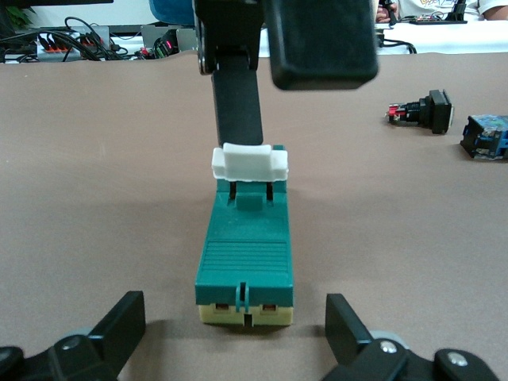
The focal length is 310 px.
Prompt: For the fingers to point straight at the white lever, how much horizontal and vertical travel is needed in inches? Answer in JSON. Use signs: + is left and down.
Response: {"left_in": -0.3, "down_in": -3.1}

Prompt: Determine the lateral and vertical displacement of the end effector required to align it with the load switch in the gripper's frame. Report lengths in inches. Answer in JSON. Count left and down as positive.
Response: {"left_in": -0.2, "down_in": -1.4}

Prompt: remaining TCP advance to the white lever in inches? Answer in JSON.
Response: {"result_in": 0.6}

